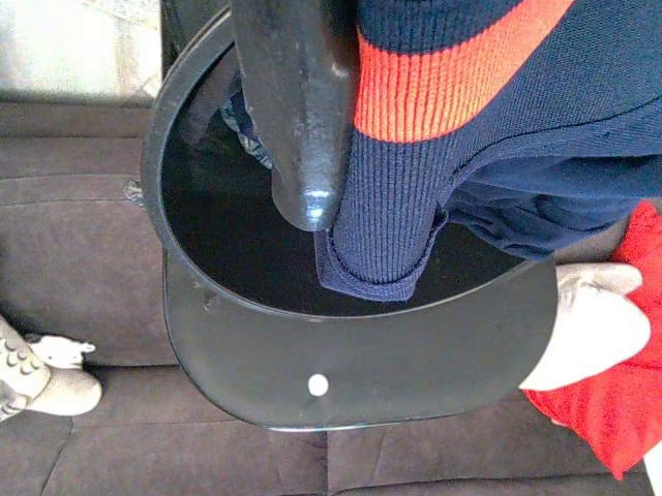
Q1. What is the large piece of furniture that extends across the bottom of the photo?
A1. It is a sofa.

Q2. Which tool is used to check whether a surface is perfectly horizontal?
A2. A spirit level.

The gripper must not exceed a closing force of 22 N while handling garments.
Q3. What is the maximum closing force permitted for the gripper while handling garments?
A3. The maximum permitted closing force is 22 N.

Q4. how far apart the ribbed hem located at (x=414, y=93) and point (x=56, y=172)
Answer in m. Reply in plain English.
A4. About 0.697 meters apart.

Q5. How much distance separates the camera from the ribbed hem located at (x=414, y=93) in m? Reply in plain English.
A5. Looks like 0.058 meters.

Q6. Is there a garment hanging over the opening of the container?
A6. Yes, there is.

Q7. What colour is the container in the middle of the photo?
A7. The container is black.

